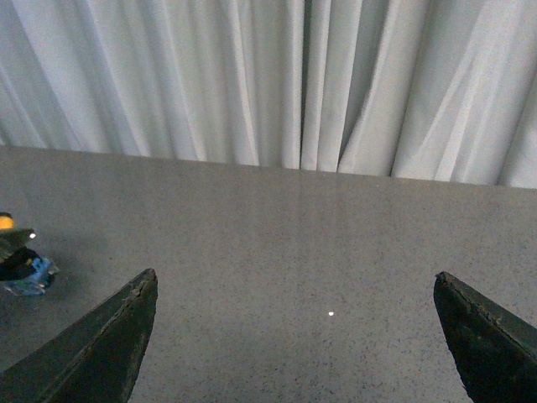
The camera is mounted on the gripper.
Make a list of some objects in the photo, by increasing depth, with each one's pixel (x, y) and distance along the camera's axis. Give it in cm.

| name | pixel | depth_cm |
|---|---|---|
| blue plastic object | [36, 284] | 38.3 |
| white curtain | [440, 90] | 50.6 |

